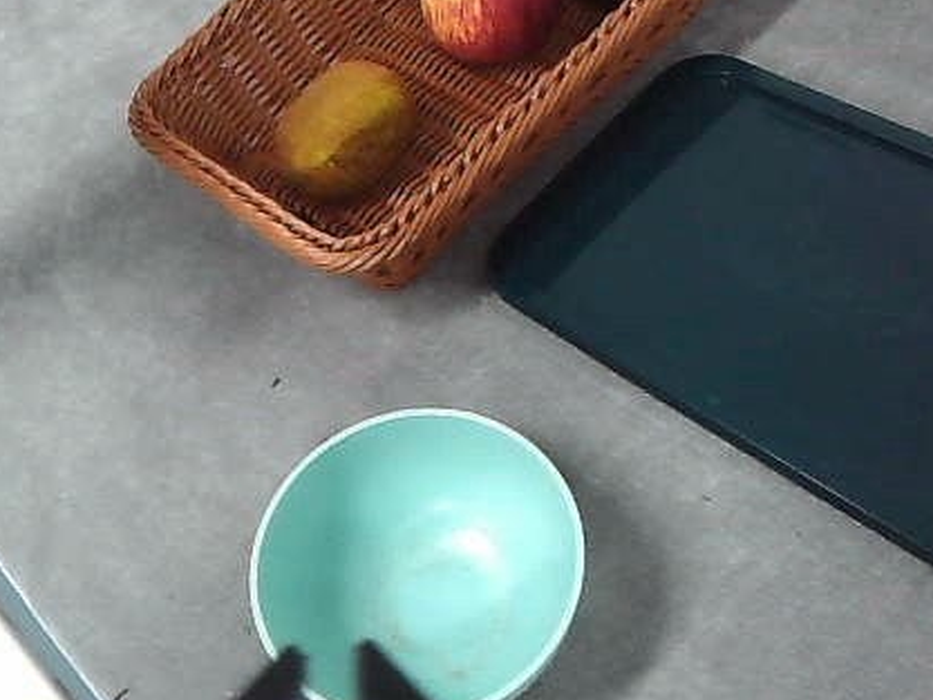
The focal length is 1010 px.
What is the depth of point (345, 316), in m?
0.485
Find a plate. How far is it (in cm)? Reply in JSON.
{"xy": [804, 282], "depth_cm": 41.6}
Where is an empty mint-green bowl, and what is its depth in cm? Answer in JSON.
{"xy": [417, 562], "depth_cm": 41.1}
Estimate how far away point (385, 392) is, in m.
0.458
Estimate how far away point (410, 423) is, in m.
0.388
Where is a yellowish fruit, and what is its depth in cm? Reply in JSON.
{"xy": [343, 126], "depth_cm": 46.9}
